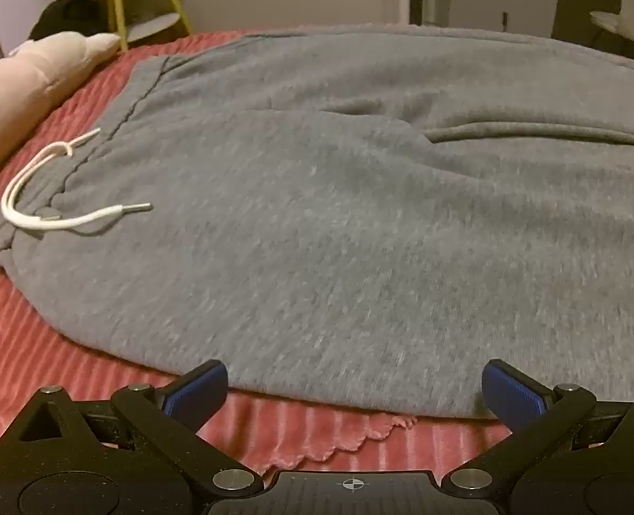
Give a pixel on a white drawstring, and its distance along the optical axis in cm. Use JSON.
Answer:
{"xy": [55, 224], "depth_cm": 24.2}

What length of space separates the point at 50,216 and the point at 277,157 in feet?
0.59

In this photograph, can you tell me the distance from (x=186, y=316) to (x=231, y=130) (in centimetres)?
15.2

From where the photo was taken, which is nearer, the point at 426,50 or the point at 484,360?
the point at 484,360

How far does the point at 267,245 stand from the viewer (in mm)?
216

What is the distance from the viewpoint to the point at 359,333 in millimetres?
179

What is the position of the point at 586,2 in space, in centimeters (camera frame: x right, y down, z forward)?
(96.2, -96.2, 102.2)

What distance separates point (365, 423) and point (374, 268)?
0.08 meters

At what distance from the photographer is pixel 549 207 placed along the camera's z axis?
21.4 cm

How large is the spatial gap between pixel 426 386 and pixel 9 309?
0.27 metres

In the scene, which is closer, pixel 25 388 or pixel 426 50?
pixel 25 388

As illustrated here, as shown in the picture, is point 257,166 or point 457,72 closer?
point 257,166

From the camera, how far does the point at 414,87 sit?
0.32 m

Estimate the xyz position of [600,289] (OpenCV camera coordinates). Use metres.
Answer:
(0.148, 0.016, 0.175)

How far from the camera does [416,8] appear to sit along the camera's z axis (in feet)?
4.41

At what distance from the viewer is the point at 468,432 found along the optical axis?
0.15 meters

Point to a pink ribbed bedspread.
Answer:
[0, 351]

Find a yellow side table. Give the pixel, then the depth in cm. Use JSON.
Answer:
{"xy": [118, 3], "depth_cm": 137.1}

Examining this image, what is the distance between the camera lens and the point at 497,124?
0.911ft

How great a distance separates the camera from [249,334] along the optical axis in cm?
18.4
